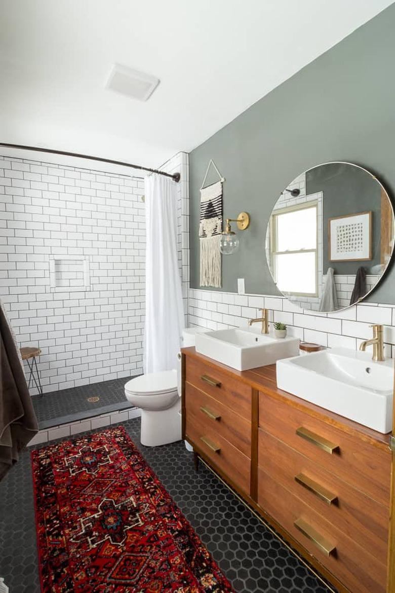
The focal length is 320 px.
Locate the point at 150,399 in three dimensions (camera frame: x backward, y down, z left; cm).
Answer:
(-240, 78, 36)

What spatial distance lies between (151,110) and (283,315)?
5.86 ft

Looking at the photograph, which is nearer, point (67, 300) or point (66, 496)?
point (66, 496)

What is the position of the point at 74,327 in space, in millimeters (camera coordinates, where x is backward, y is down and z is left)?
(-3562, 352, 1393)

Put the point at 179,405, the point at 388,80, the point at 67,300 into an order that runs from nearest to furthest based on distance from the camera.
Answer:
the point at 388,80 → the point at 179,405 → the point at 67,300

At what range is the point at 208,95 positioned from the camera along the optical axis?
7.11ft

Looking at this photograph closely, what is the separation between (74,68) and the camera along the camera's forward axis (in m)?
1.88

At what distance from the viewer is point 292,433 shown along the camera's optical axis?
1.33 m

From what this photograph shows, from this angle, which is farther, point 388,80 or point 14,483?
point 14,483

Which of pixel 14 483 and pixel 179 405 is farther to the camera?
pixel 179 405

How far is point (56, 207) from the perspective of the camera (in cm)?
341

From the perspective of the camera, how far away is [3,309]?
1392 mm

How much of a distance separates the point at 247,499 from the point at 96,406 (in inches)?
75.1

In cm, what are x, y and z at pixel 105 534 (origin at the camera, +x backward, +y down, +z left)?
(-165, 125, 48)

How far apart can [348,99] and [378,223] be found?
0.68 m

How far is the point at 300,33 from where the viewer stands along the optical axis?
162cm

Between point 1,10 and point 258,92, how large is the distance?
4.85 feet

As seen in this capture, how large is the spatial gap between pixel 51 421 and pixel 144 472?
3.43 feet

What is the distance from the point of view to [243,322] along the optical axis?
8.10ft

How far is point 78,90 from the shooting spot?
6.91 feet

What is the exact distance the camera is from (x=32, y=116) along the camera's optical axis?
2453 millimetres

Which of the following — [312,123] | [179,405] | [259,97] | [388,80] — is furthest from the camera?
[179,405]

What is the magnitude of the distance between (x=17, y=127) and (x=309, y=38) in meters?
2.30
